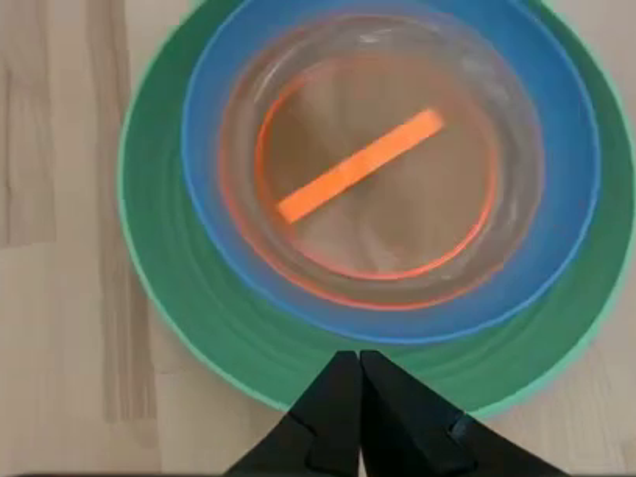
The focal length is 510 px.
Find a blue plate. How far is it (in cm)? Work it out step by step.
Position in the image: (250, 24)
Endpoints: (184, 172), (599, 172)
Size in the image = 599 − 184 = 415 px
Physical size ≈ 19.2 cm
Distance from the camera = focal length × physical size ÷ size in the image = 510 × 19.2 ÷ 415 = 23.6 cm
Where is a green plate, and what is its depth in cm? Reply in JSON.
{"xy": [261, 348], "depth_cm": 23.2}
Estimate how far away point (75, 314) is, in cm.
26.9
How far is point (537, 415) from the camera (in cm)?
25.4
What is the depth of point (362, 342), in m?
0.231
